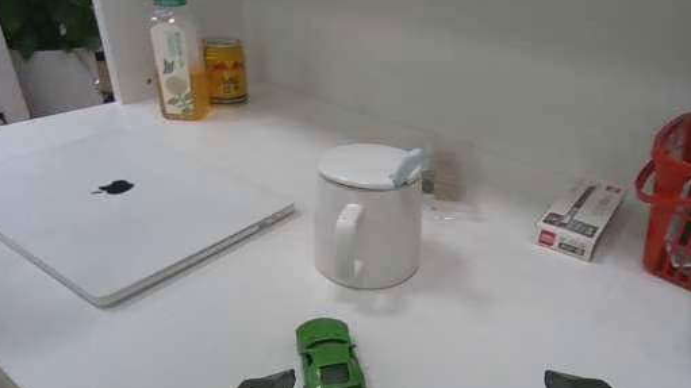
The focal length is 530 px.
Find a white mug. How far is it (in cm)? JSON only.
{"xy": [369, 211], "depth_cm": 39.8}
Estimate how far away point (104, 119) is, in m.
0.718
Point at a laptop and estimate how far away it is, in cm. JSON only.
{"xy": [111, 211], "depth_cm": 49.5}
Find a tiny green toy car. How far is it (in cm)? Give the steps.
Pixel: (334, 383)
Edges: (303, 368), (358, 360)
Span in the image = √((358 - 303)² + (368 - 360)²) = 56 px
Physical span ≈ 3.6 cm
Depth = focal length × physical span / span in the image = 530 × 3.6 / 56 = 34.1 cm
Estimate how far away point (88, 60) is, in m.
2.303
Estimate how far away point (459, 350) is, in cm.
38.4
